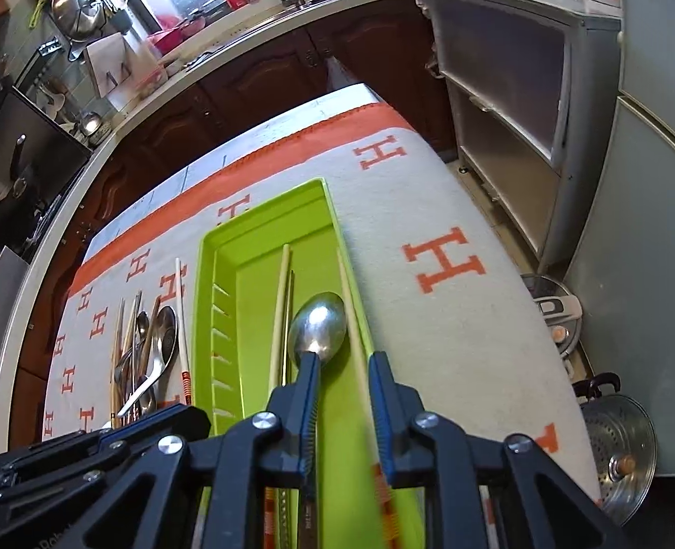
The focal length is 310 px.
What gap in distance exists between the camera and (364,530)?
13.0cm

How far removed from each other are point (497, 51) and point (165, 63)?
133.7 cm

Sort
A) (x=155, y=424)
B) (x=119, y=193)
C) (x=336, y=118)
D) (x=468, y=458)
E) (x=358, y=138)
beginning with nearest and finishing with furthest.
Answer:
(x=468, y=458), (x=155, y=424), (x=358, y=138), (x=336, y=118), (x=119, y=193)

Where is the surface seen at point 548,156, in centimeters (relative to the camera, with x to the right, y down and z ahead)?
(41.7, -23.6, 47.8)

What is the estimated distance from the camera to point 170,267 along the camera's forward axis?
0.334m

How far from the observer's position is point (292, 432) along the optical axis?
0.251 feet

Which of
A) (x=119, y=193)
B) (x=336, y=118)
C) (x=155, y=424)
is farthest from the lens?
(x=119, y=193)

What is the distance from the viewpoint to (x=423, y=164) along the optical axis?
27.0 centimetres

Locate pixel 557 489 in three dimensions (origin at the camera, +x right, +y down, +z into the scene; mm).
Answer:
(50, 49, 45)

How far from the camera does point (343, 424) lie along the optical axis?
172 millimetres

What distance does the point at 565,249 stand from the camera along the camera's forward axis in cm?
64.4

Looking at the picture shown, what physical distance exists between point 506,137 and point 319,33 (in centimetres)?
61.6

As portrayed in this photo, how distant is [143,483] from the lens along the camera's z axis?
5.1cm

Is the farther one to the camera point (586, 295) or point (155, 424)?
point (586, 295)

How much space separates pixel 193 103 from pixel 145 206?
0.545m

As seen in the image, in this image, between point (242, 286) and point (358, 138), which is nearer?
point (242, 286)

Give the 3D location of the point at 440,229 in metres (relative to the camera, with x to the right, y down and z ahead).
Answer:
(0.078, -0.034, 0.224)

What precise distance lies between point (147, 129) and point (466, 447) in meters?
1.152

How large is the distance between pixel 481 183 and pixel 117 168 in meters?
1.289

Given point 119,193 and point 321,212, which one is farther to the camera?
point 119,193

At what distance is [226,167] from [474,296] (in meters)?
0.378

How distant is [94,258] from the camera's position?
18.78 inches

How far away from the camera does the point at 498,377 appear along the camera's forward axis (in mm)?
155
